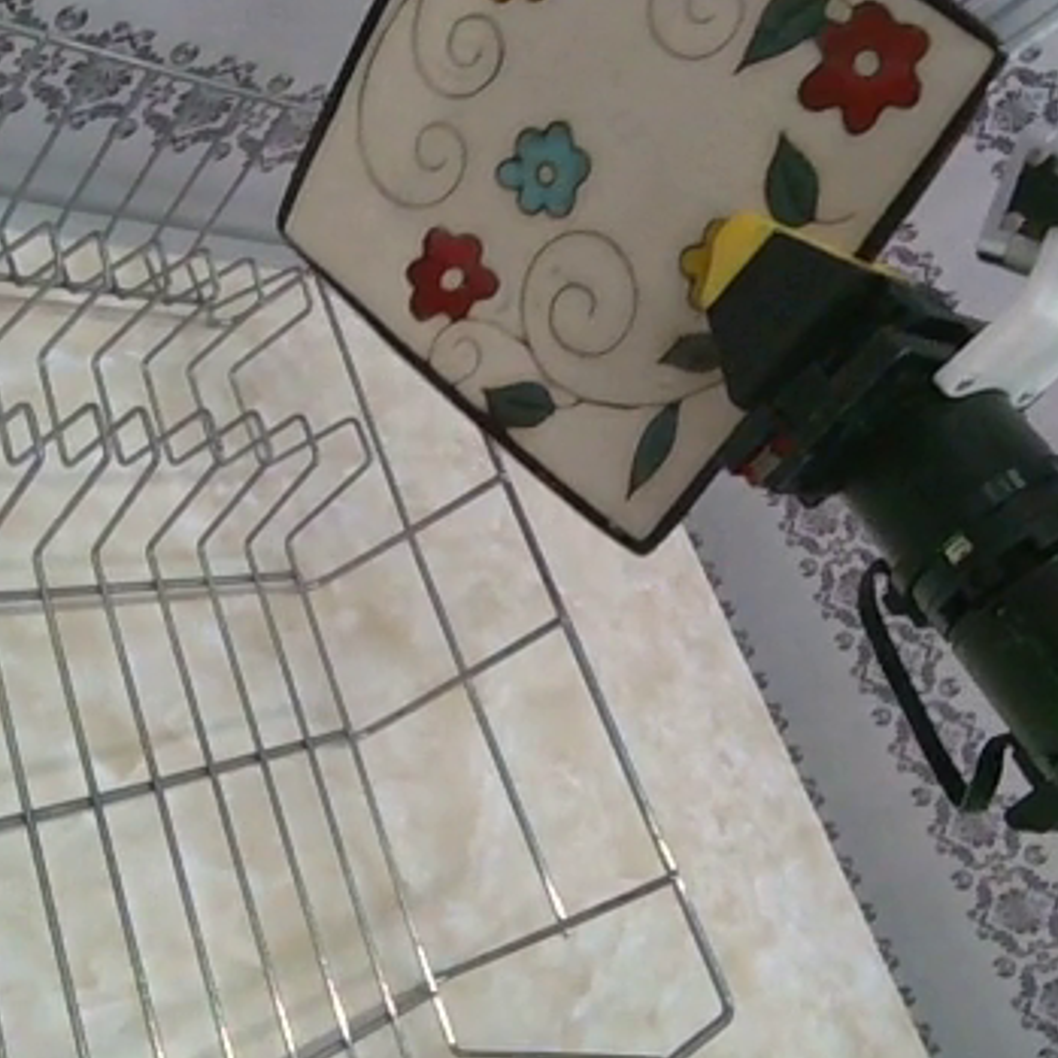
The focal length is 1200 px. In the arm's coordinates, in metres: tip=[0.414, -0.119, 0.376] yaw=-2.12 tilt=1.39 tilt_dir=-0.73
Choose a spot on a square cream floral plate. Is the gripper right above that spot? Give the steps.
Square cream floral plate: at (616, 46)
Spot straight below the gripper: left of the picture
Error right in the picture ≈ 0.086 m
Error up in the picture ≈ 0.347 m
Picture right, in the arm's axes = (cos(yaw), sin(yaw)) = (cos(-2.12), sin(-2.12)) = (-0.522, -0.853)
Picture up, in the arm's axes = (-sin(yaw), cos(yaw)) = (0.853, -0.522)
Move = error right × picture right + error up × picture up = 0.086 × (-0.522, -0.853) + 0.347 × (0.853, -0.522) = (0.251, -0.254) m
Target = tip + move = (0.414, -0.119) + (0.251, -0.254) = (0.665, -0.373) m
Distance to move = √(0.251² + (-0.254)²) = 0.357 m
Lined up (within 0.02 m)? 0.357 ≥ 0.02, so no
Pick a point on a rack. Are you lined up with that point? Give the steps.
Rack: at (253, 826)
Spot straight below the gripper: left of the picture
Error right in the picture ≈ 0.180 m
Error up in the picture ≈ 0.205 m
Picture right, in the arm's axes = (cos(yaw), sin(yaw)) = (cos(-2.12), sin(-2.12)) = (-0.522, -0.853)
Picture up, in the arm's axes = (-sin(yaw), cos(yaw)) = (0.853, -0.522)
Move = error right × picture right + error up × picture up = 0.180 × (-0.522, -0.853) + 0.205 × (0.853, -0.522) = (0.081, -0.261) m
Target = tip + move = (0.414, -0.119) + (0.081, -0.261) = (0.495, -0.380) m
Distance to move = √(0.081² + (-0.261)²) = 0.273 m
Lined up (within 0.02 m)? 0.273 ≥ 0.02, so no
